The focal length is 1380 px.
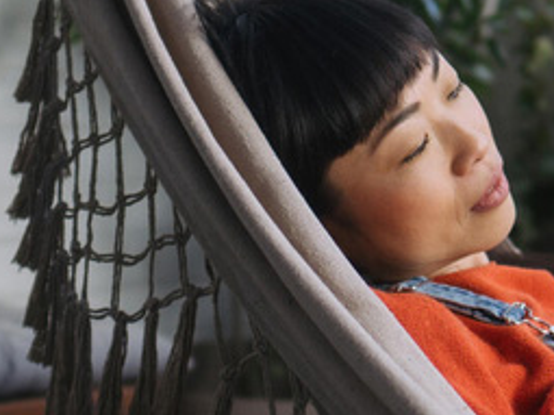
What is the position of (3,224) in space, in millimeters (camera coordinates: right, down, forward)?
(-439, 29, 2248)

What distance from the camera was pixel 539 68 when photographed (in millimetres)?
2681

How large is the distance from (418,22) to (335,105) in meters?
0.11

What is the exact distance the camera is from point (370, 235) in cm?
101

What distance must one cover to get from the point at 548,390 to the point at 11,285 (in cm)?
148

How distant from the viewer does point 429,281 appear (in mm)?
1020

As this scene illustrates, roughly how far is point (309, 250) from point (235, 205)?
0.18ft

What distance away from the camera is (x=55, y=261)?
109cm

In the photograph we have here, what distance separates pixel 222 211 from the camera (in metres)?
0.90

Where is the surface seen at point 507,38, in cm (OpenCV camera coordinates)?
(46, -34, 276)

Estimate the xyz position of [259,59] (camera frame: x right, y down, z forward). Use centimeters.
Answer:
(-1, -11, 103)

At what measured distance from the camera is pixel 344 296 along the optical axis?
34.1 inches

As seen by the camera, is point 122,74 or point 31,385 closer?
point 122,74

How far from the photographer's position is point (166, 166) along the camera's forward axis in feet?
3.03

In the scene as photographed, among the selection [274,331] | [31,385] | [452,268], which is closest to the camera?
[274,331]

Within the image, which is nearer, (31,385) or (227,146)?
(227,146)

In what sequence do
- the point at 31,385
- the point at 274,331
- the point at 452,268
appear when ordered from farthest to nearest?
the point at 31,385
the point at 452,268
the point at 274,331

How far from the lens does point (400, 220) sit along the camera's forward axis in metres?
1.00

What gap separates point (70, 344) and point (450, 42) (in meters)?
1.10

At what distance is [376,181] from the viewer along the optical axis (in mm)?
997

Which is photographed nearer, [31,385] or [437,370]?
[437,370]

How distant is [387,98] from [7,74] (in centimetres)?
135

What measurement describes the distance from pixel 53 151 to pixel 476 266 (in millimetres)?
347
